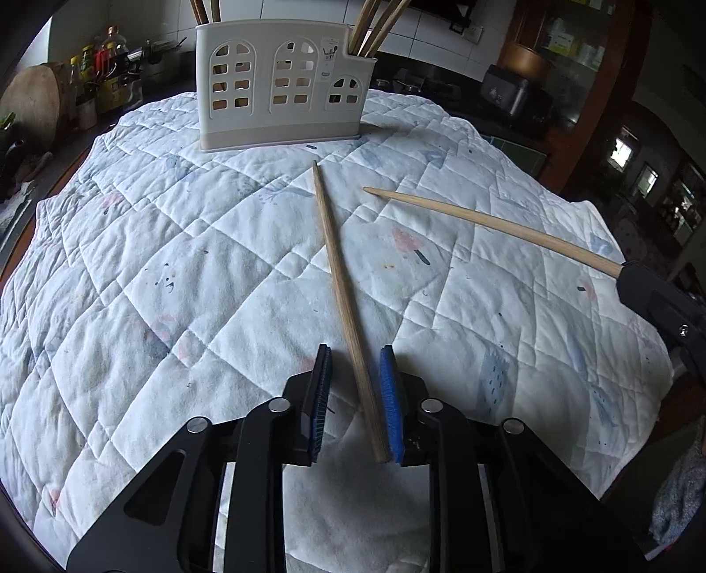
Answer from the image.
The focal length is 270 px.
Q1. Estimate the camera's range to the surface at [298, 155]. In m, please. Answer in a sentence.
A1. The surface at [298, 155] appears at a camera distance of 0.243 m.

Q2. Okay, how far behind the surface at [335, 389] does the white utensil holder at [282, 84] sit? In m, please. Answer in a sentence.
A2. The front-to-back separation from the surface at [335, 389] back to the white utensil holder at [282, 84] is 0.089 m.

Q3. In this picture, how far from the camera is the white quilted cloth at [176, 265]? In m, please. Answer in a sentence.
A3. The white quilted cloth at [176, 265] has a depth from the camera of 0.139 m.

